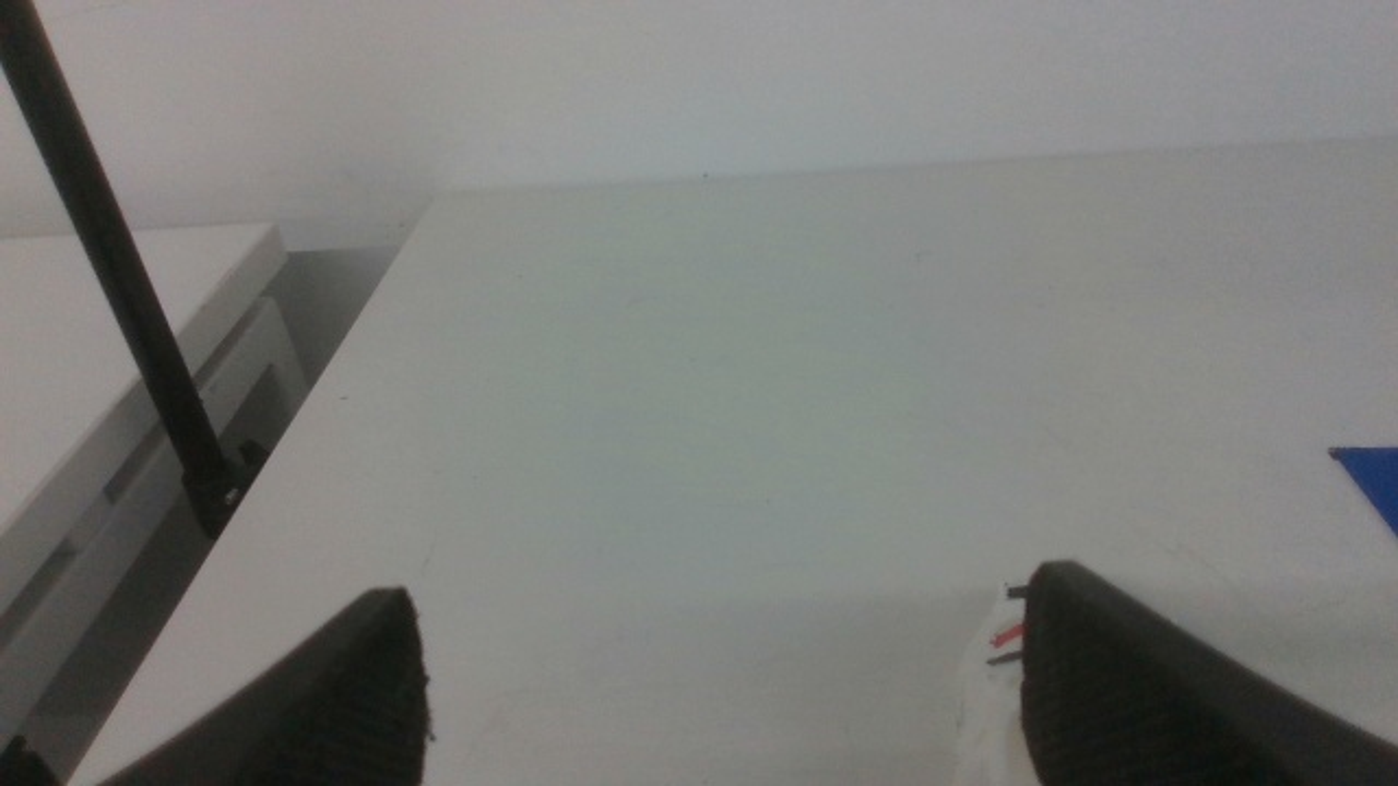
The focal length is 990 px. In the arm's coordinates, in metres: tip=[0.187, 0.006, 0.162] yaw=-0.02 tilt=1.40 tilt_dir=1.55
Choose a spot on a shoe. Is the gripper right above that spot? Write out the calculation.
Shoe: at (994, 677)
Where the gripper would land: below the image
Offset right in the image ≈ 0.071 m
Offset up in the image ≈ 0.111 m
Image right, in the arm's axes = (cos(yaw), sin(yaw)) = (cos(-0.02), sin(-0.02)) = (1.000, -0.020)
Image up, in the arm's axes = (-sin(yaw), cos(yaw)) = (0.020, 1.000)
Move = offset right × image right + offset up × image up = 0.071 × (1.000, -0.020) + 0.111 × (0.020, 1.000) = (0.073, 0.110) m
Target = tip + move = (0.187, 0.006) + (0.073, 0.110) = (0.260, 0.116) m
Distance to move = √(0.073² + 0.110²) = 0.132 m
Lined up (within 0.02 m)? 0.132 ≥ 0.02, so no
